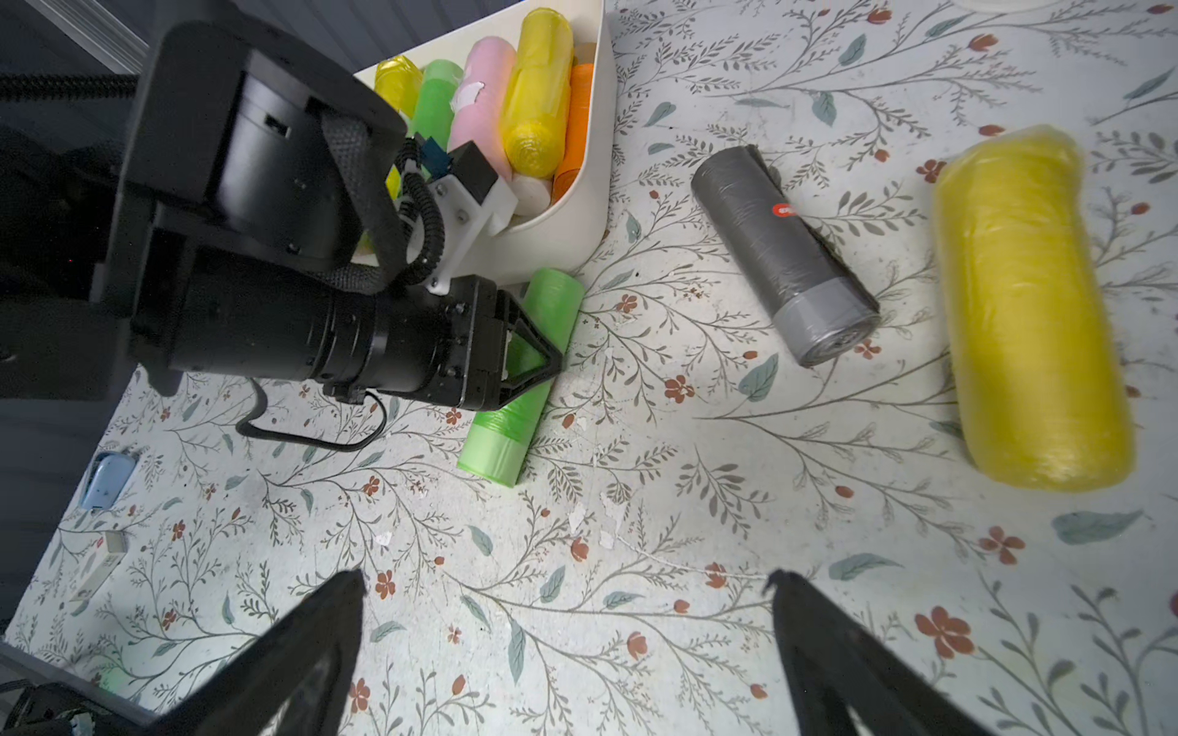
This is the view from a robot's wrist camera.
Operator: Need the grey roll at pixel [785, 254]'s length. (in metres) Tell me briefly.
Robot: Roughly 0.148 meters at its longest.
Operator: Of the storage box at pixel [573, 223] and the yellow roll at pixel [1026, 305], which lies nearer to the camera? Tell me briefly.
Robot: the yellow roll
Operator: Please give distance of the storage box at pixel [573, 223] from the grey roll at pixel [785, 254]. (in metres) Tell me briefly.
Robot: About 0.138 meters, straight-line.
